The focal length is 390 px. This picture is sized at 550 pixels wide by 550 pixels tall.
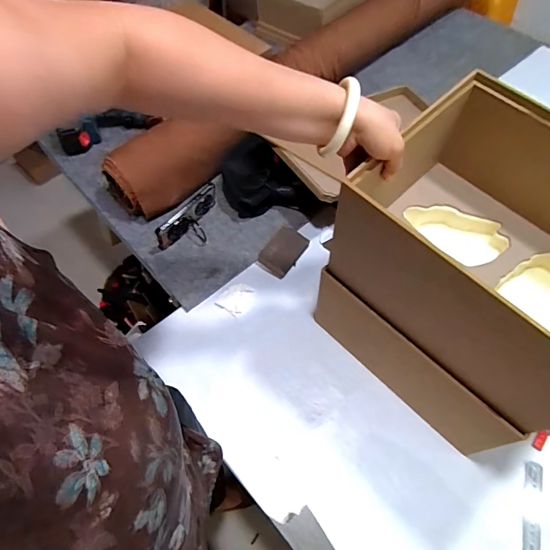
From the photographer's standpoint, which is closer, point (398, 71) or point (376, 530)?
point (376, 530)

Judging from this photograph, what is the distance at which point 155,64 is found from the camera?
0.326 m

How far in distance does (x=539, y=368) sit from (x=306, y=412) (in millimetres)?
365

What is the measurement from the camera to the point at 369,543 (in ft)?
1.826

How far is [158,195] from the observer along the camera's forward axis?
2.776 ft

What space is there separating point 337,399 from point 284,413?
0.096 meters

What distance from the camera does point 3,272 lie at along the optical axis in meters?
0.165

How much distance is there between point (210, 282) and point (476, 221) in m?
0.485

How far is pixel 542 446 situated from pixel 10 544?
0.735 metres

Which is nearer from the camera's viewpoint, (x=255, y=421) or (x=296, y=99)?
(x=296, y=99)

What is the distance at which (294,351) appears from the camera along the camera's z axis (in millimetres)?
717

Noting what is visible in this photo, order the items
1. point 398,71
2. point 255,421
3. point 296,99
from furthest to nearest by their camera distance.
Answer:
point 398,71 > point 255,421 > point 296,99

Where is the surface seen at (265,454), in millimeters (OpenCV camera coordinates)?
(-14, 305, 632)

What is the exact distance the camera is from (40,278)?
0.583 feet

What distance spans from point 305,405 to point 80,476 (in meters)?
0.538

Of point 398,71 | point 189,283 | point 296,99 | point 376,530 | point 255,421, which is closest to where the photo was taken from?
point 296,99

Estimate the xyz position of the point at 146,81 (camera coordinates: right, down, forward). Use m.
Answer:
(-0.106, -0.158, 0.338)

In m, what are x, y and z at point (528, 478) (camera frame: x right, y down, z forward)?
(0.401, 0.325, 0.587)

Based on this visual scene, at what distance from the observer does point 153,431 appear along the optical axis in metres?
0.218

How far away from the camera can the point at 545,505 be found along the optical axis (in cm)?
56.4

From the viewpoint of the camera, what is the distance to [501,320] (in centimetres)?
45.9

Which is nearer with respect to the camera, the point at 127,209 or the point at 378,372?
the point at 378,372

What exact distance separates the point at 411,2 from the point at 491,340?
3.253 ft
